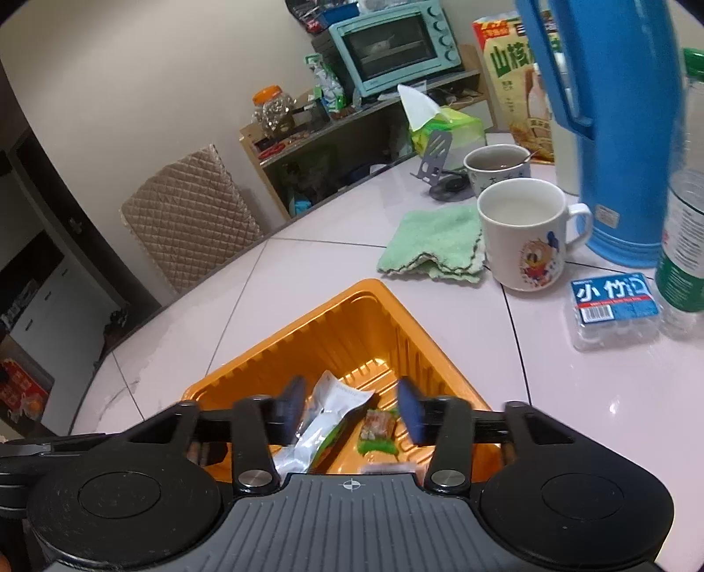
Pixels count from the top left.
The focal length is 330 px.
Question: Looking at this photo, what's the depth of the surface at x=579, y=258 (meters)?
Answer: 0.283 meters.

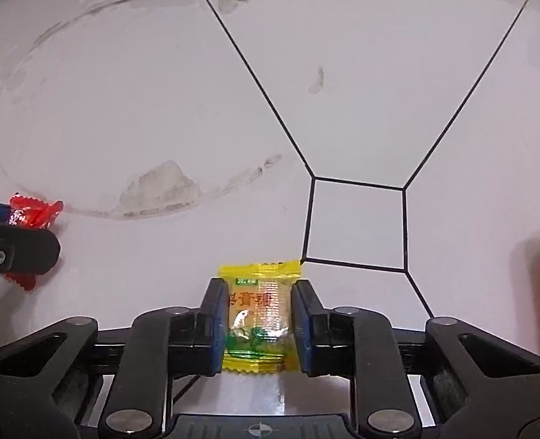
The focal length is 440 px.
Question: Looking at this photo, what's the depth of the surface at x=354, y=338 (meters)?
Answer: 0.086 meters.

